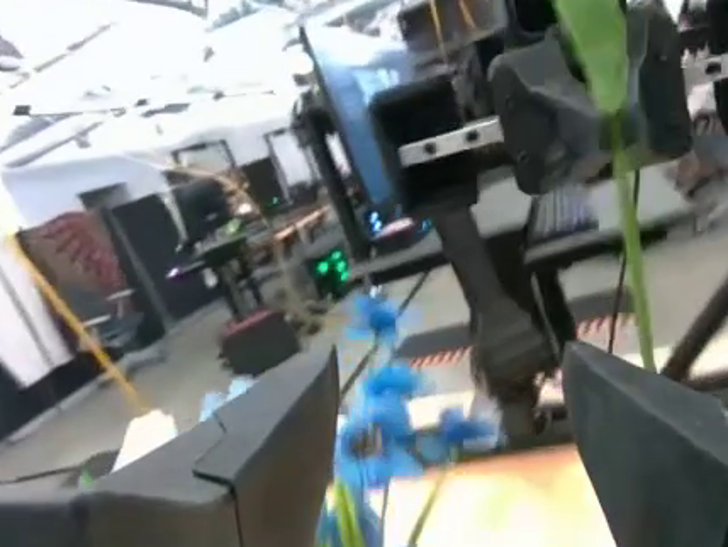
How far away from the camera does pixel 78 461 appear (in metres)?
3.996

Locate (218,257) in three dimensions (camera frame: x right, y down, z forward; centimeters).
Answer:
(-115.2, -12.9, 450.5)

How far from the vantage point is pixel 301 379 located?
0.273ft

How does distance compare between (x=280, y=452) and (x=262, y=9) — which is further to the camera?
(x=262, y=9)

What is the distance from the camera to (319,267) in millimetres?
5391

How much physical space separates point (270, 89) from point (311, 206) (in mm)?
1175

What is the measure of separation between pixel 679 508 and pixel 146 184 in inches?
213.95

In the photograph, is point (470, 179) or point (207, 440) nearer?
point (207, 440)

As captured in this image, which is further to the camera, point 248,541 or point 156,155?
point 156,155

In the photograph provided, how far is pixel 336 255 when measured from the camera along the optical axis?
5.460 meters

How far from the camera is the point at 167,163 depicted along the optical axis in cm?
511.0

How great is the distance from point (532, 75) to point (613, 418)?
159mm

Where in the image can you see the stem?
(633, 264)

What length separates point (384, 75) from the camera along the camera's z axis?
148.1 cm

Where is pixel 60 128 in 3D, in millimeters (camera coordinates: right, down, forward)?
(-2549, -1225, 4843)

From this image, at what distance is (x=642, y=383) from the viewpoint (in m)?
0.078

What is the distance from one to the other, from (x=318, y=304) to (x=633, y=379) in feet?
17.005

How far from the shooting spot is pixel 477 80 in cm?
22.7
